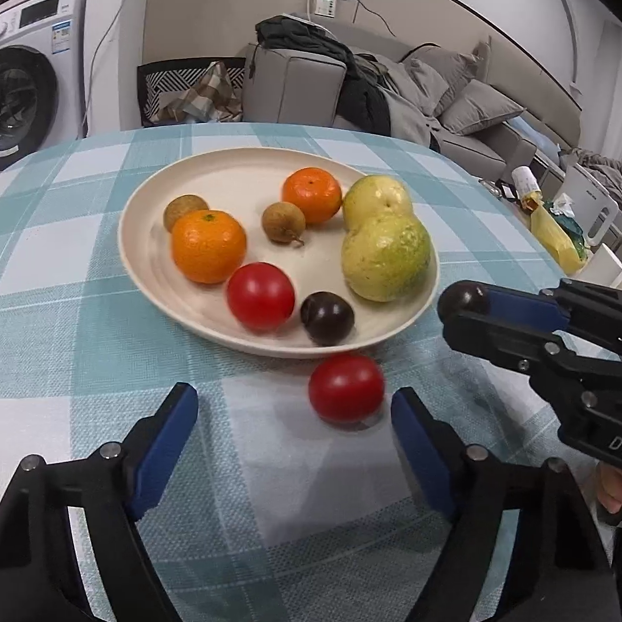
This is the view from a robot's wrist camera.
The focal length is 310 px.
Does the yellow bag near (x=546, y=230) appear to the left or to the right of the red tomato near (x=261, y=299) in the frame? Right
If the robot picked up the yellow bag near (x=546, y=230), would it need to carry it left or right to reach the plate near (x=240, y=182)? Left
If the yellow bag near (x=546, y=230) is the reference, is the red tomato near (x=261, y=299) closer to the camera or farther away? Closer
